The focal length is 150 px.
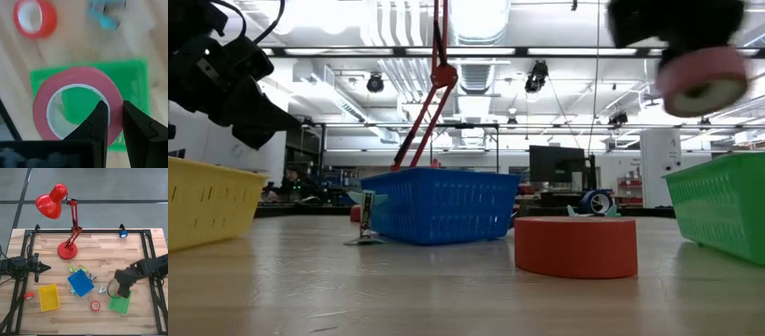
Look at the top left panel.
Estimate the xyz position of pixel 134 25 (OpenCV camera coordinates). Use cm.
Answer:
(6.8, -7.9, 19.9)

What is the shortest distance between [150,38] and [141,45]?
15mm

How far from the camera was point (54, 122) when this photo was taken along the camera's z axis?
11.1 centimetres

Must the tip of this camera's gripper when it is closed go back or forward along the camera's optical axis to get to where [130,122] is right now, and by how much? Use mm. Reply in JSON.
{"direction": "back", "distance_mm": 25}

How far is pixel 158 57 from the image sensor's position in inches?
7.93

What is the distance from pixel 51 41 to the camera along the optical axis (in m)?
0.252

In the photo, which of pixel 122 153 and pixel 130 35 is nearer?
pixel 130 35

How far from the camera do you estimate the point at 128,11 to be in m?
0.197

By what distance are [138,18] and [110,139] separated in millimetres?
166

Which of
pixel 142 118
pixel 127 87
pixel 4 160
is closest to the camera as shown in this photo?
pixel 4 160

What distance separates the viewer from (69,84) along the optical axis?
0.102 metres

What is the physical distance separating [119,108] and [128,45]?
5.42 inches

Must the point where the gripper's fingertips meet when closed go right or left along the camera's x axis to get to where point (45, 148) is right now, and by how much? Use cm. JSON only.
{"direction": "left", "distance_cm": 3.3}

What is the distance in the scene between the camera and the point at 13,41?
0.942ft

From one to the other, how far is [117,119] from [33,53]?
218 millimetres

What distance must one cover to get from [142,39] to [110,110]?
0.470 ft

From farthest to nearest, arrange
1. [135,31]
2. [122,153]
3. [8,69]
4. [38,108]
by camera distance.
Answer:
1. [8,69]
2. [122,153]
3. [135,31]
4. [38,108]

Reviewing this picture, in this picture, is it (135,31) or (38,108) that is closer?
(38,108)

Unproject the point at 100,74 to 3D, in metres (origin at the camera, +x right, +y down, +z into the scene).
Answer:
(0.011, -0.006, 0.097)

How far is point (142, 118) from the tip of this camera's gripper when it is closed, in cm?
3.1

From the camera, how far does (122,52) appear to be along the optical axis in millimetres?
213

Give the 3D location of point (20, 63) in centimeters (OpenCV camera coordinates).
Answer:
(-11.3, -3.8, 29.1)

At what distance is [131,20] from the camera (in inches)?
7.81

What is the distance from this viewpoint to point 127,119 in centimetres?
8.8

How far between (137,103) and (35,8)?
0.663 feet

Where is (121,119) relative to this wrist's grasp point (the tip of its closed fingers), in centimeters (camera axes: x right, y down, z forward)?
(0.0, 0.5, -1.0)
